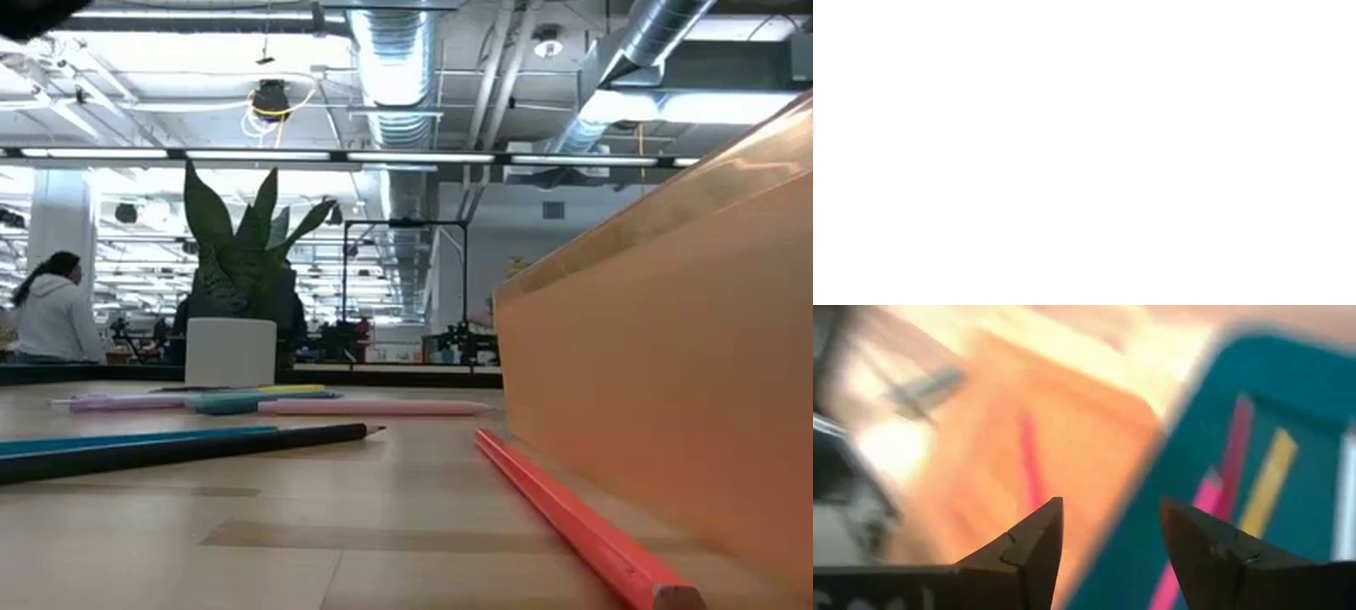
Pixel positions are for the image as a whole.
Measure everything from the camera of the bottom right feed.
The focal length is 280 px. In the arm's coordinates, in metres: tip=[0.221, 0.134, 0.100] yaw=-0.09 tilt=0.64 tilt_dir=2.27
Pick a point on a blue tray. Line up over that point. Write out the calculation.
Blue tray: pixel (1211, 432)
Going straight down, the gripper lands at: (1169, 492)
Error right in the image ≈ 0.031 m
Error up in the image ≈ 0.045 m
Image right, in the arm's axes = (cos(yaw), sin(yaw)) = (cos(-0.09), sin(-0.09)) = (0.996, -0.090)
Image up, in the arm's axes = (-sin(yaw), cos(yaw)) = (0.090, 0.996)
Move = error right × image right + error up × image up = 0.031 × (0.996, -0.090) + 0.045 × (0.090, 0.996) = (0.035, 0.042) m
New position = tip + move = (0.221, 0.134) + (0.035, 0.042) = (0.256, 0.176) m
Length of the move = √(0.035² + 0.042²) = 0.055 m
Lined up before moving (within 0.02 m)? 0.055 ≥ 0.02, so no
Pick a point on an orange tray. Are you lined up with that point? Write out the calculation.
Orange tray: pixel (983, 432)
Going straight down, the gripper lands at: (1169, 492)
Error right in the image ≈ -0.211 m
Error up in the image ≈ 0.063 m
Image right, in the arm's axes = (cos(yaw), sin(yaw)) = (cos(-0.09), sin(-0.09)) = (0.996, -0.090)
Image up, in the arm's axes = (-sin(yaw), cos(yaw)) = (0.090, 0.996)
Move = error right × image right + error up × image up = -0.211 × (0.996, -0.090) + 0.063 × (0.090, 0.996) = (-0.204, 0.082) m
New position = tip + move = (0.221, 0.134) + (-0.204, 0.082) = (0.017, 0.216) m
Length of the move = √((-0.204)² + 0.082²) = 0.220 m
Lined up (within 0.02 m)? 0.220 ≥ 0.02, so no
